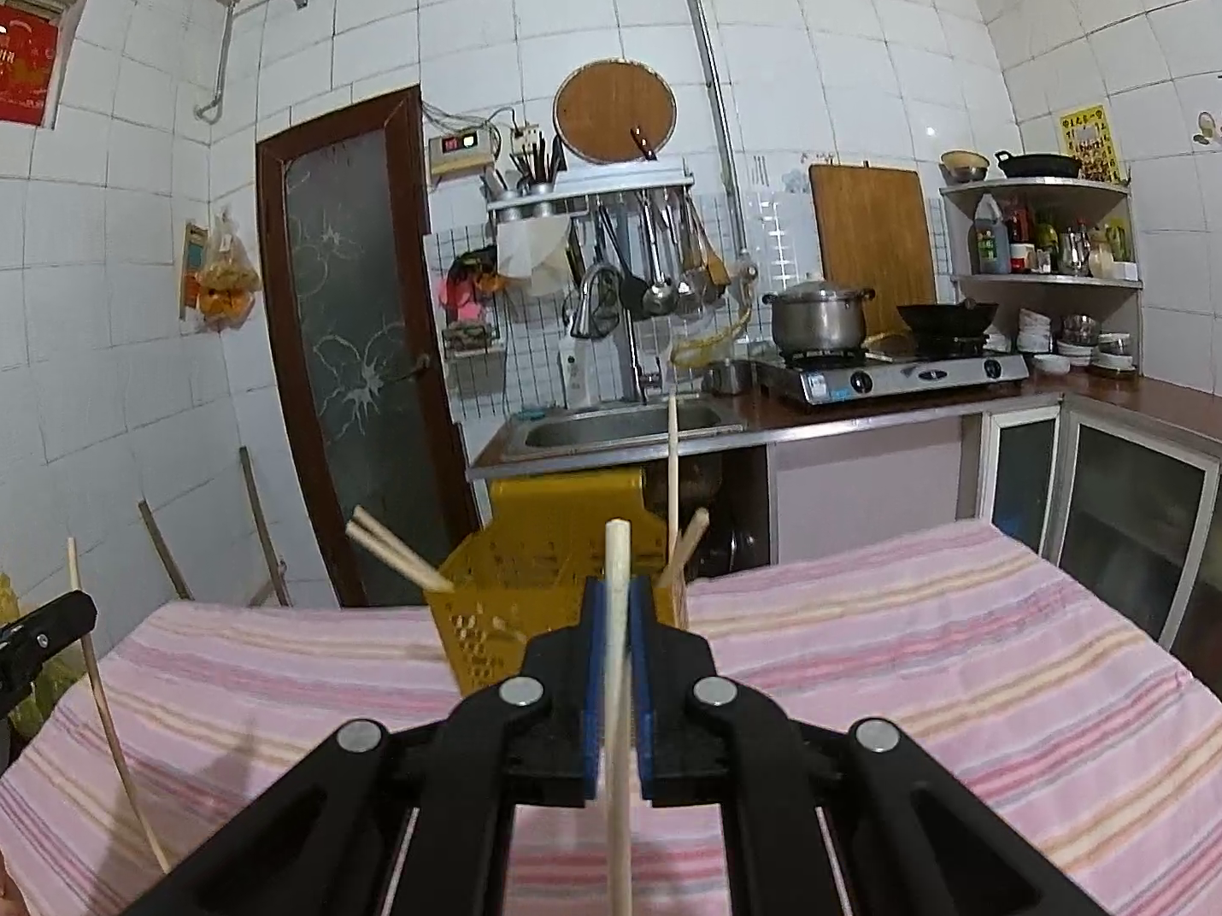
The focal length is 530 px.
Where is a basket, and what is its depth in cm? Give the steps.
Pixel: (519, 575)
Opposite edges: (436, 624), (642, 481)
Size in pixels = sqrt((642 - 436)**2 + (624 - 481)**2) = 251 px
Actual size ~ 16.0 cm
Depth = focal length * actual size / size in pixels = 530 * 16.0 / 251 = 33.8 cm
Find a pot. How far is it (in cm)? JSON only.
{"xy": [818, 316], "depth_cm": 115.5}
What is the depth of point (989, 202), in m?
1.282
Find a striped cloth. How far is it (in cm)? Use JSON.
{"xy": [875, 640], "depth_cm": 35.6}
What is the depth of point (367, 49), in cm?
126.8
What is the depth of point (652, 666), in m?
0.085
